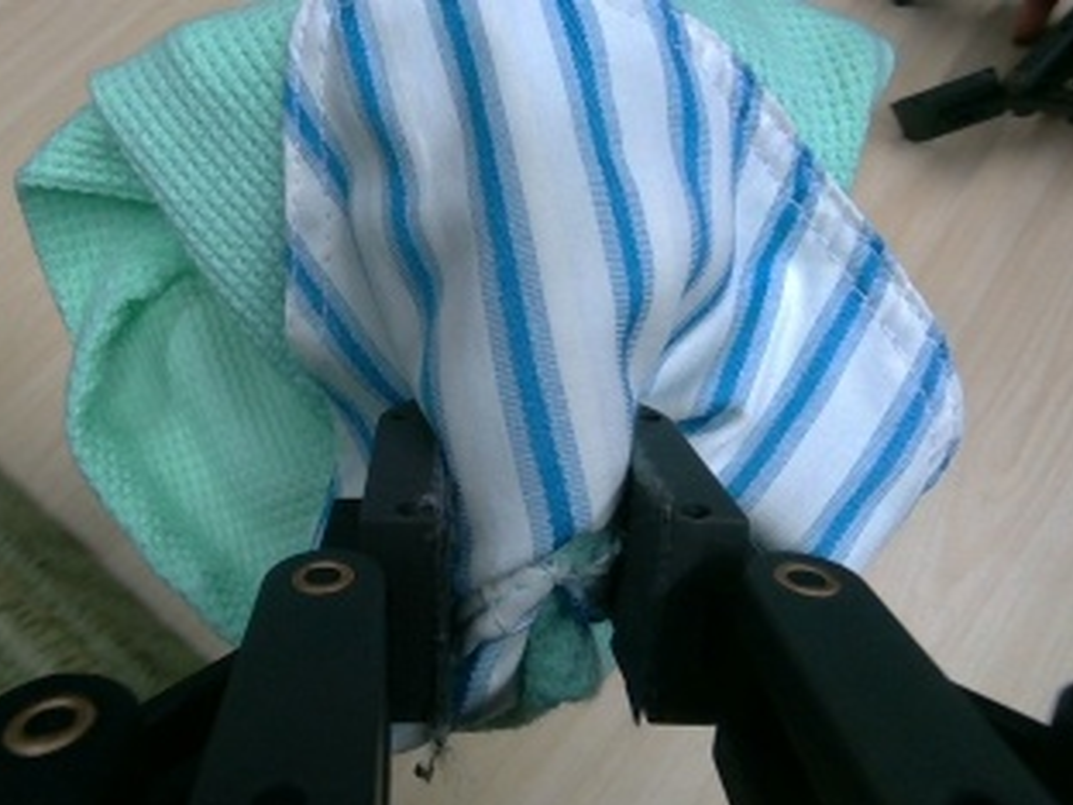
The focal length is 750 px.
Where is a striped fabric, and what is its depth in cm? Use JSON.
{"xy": [582, 245], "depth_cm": 8.4}
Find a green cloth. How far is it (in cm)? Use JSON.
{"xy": [197, 424], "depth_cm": 13.2}
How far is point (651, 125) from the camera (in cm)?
8.9
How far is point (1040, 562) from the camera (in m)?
0.277
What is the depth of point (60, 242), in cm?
12.9
